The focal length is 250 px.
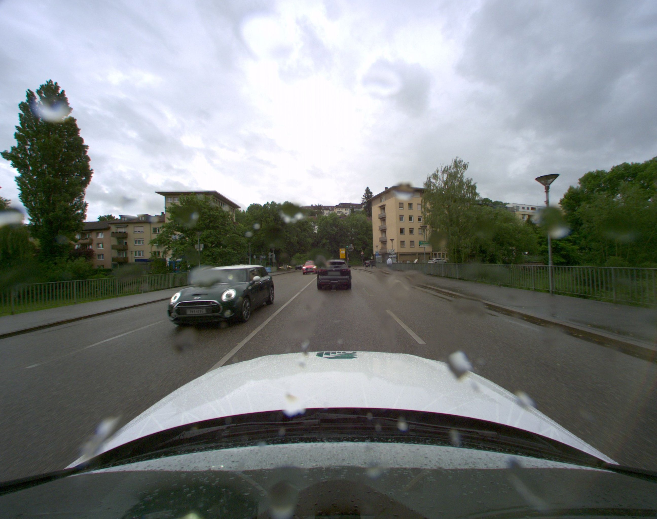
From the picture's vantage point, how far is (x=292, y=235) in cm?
5442

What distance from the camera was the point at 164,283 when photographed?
1611cm

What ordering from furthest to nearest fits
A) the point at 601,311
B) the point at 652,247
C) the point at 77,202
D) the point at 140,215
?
the point at 140,215, the point at 77,202, the point at 652,247, the point at 601,311

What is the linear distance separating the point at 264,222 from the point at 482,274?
4672 cm

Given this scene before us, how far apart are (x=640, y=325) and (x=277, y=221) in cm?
5476

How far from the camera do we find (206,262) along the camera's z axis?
37.4m

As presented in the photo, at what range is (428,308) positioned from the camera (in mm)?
7454

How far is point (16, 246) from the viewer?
3633 centimetres

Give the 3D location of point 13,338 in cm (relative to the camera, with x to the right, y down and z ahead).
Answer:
(-763, 189, 587)

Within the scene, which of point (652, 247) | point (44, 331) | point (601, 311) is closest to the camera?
point (601, 311)

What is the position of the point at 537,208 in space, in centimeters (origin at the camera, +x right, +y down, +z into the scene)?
(6378, -1521, 7665)

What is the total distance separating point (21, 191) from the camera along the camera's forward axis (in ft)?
132

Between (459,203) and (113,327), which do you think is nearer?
(113,327)

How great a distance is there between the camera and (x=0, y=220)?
3711 cm

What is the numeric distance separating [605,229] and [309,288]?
4302cm

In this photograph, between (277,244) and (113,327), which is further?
(277,244)

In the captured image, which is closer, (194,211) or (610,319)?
(610,319)

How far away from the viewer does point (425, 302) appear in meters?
8.42

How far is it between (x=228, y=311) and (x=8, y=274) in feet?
198

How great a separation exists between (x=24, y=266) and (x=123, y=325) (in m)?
54.3

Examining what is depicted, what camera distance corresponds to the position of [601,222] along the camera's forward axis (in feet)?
118

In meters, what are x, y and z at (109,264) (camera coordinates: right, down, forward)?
(-52.98, 1.60, 58.13)

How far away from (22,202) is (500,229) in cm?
8277
